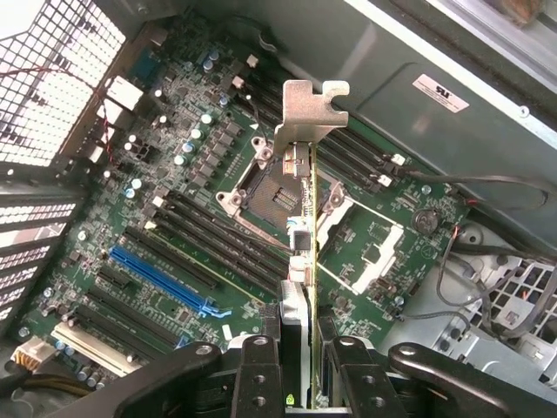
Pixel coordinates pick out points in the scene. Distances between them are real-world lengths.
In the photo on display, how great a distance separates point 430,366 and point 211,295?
0.23 metres

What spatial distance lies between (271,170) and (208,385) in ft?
0.70

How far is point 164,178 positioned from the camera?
29.3cm

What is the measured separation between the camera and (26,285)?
0.928ft

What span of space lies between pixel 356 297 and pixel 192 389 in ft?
0.76

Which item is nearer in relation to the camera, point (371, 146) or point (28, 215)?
point (28, 215)

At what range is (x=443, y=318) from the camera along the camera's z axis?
12.68 inches

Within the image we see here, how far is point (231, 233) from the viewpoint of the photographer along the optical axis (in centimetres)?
29.4

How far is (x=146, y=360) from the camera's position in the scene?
0.30m

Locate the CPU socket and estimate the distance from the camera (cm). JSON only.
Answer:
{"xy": [265, 186], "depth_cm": 29.3}

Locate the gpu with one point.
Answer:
(305, 209)

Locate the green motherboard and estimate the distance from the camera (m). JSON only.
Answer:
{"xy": [173, 173], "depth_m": 0.292}

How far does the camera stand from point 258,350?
0.10 metres

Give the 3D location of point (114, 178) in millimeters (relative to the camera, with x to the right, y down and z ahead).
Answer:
(-139, -29, 291)

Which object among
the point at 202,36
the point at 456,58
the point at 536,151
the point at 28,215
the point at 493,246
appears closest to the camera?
the point at 456,58

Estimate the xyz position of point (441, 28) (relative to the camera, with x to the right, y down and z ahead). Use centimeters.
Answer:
(7.0, -7.9, 14.4)

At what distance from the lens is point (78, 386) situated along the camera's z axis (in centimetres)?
29.1

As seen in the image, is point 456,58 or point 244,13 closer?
point 456,58

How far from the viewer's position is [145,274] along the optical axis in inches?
11.41

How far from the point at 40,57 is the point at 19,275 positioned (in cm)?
16.9
